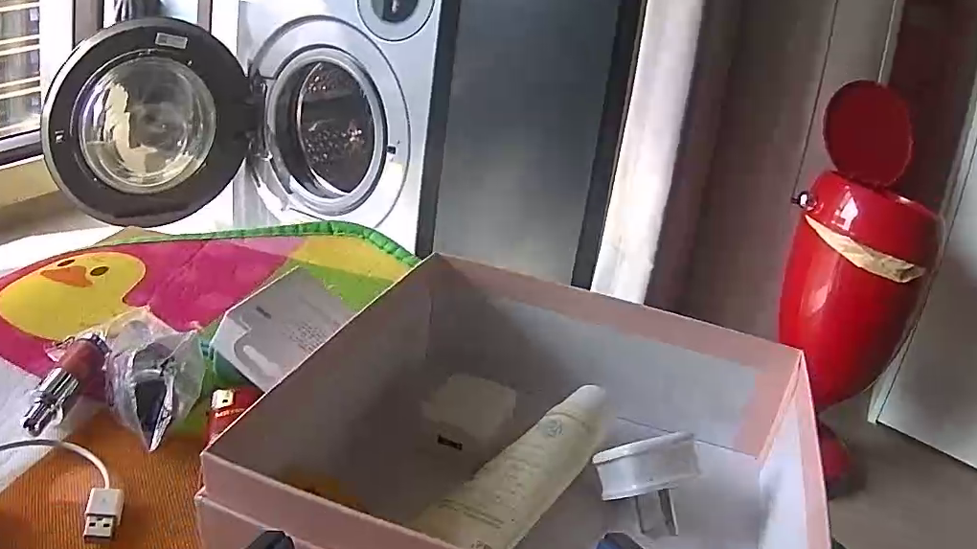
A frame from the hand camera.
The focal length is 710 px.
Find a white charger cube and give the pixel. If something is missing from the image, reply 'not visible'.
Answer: column 465, row 411
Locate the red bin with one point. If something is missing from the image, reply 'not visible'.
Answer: column 858, row 248
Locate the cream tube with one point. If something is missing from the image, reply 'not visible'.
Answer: column 518, row 468
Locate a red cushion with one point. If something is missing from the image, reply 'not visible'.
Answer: not visible
